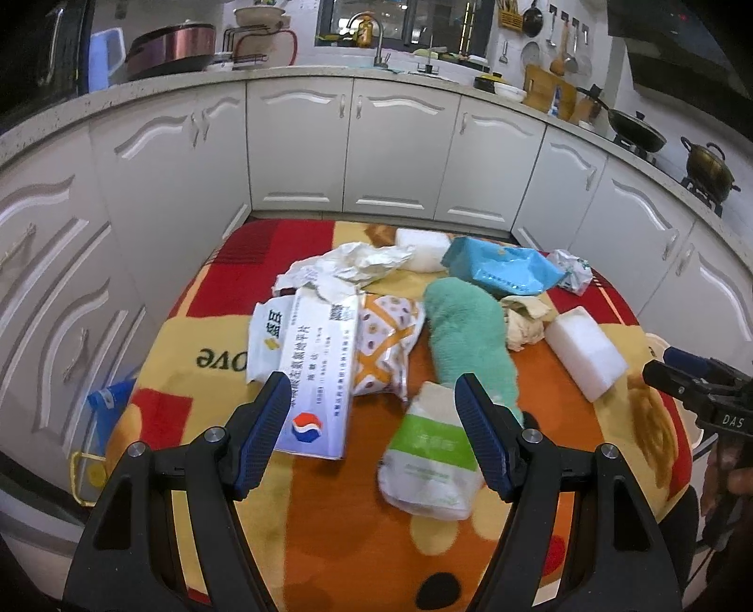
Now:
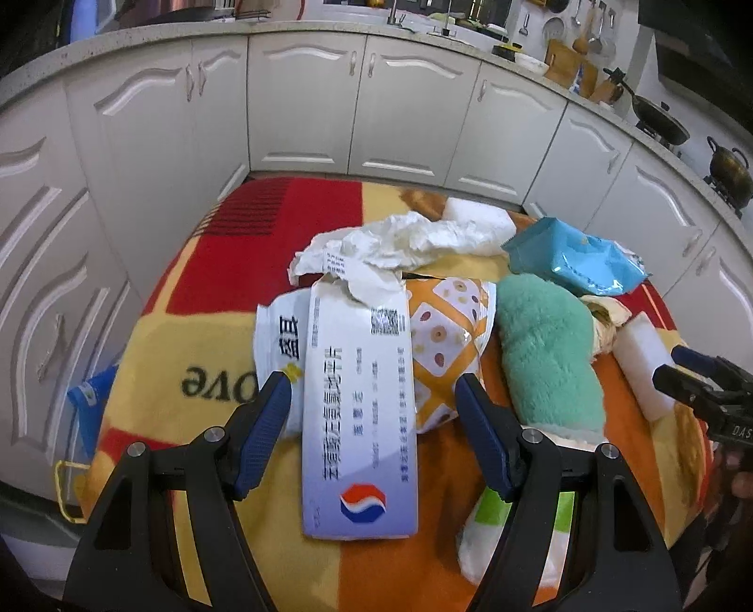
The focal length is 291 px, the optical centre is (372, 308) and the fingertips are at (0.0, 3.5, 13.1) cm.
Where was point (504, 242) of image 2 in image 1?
[441, 260]
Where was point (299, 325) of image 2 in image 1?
[282, 316]
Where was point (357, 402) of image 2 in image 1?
[313, 360]
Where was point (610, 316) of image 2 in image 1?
[529, 311]
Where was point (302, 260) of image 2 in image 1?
[281, 278]
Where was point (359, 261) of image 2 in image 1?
[327, 275]
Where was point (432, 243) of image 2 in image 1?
[370, 262]
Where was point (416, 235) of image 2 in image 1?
[359, 257]
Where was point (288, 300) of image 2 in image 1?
[277, 300]
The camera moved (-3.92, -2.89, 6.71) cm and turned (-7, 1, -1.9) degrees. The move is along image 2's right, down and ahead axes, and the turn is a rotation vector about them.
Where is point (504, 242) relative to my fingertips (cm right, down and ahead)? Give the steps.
Match in image 1: (441, 260)
Lens distortion: too large to triangulate
Estimated depth ≈ 21.9 cm
Right of the camera ≈ 11.0 cm
Down from the camera ≈ -5.5 cm
Offset = (right, down, depth) − fingertips = (11.0, -5.5, 21.9) − (0.0, 3.5, 13.1) = (11.0, -9.0, 8.8) cm
Between the fingers? no
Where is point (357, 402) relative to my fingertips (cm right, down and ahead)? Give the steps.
Match in image 1: (313, 360)
Lens distortion: small
Without the rotation = (313, 360) rotated by (7, -1, 1.9) degrees = (307, 322)
Disparity in y = 322 − 402 = -80 px
Pixels from centre = 322 − 308 = 14 px
Depth = (focal length × move down − pixels from centre × move ahead) ÷ disparity = (291 × (-2.89) − 14 × 6.71) ÷ (-80) = (-840.99 − 93.94) ÷ (-80) = -934.93 ÷ (-80) = 11.7 cm
Right of the camera = (x − centre x) × depth ÷ focal length = (357 − 372) × 11.7 ÷ 291 = -0.6 cm
Down from the camera = (y − centre y) × depth ÷ focal length = (402 − 308) × 11.7 ÷ 291 = 3.8 cm
Offset = (right, down, depth) − fingertips = (-0.6, 3.8, 11.7) − (0.0, 3.5, 13.1) = (-0.6, 0.3, -1.4) cm
Between the fingers? yes
